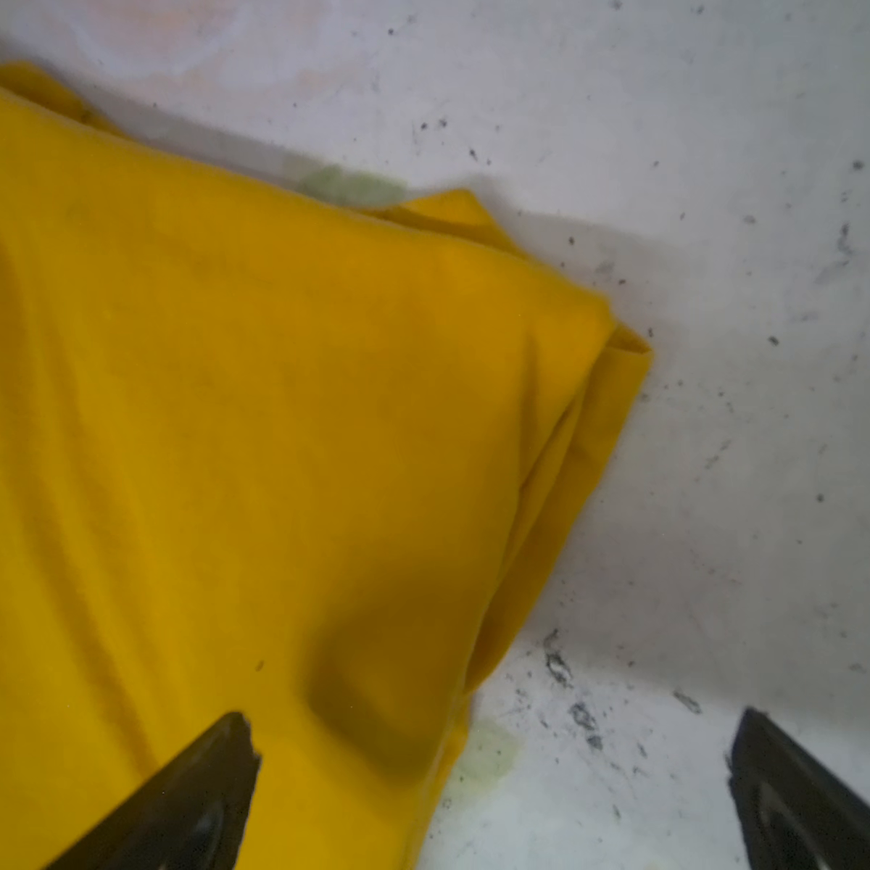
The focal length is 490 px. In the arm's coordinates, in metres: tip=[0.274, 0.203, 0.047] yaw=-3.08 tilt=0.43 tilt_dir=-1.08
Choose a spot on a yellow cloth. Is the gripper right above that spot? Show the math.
Yellow cloth: at (212, 430)
Going straight down, the gripper lands at: (510, 658)
Offset right in the picture ≈ -0.067 m
Offset up in the picture ≈ 0.055 m
Picture right, in the arm's axes = (cos(yaw), sin(yaw)) = (cos(-3.08), sin(-3.08)) = (-0.998, -0.062)
Picture up, in the arm's axes = (-sin(yaw), cos(yaw)) = (0.062, -0.998)
Move = offset right × picture right + offset up × picture up = -0.067 × (-0.998, -0.062) + 0.055 × (0.062, -0.998) = (0.070, -0.051) m
Goal = tip + move = (0.274, 0.203) + (0.070, -0.051) = (0.344, 0.152) m
Distance to move = √(0.070² + (-0.051)²) = 0.087 m
Lined up (within 0.02 m)? 0.087 ≥ 0.02, so no
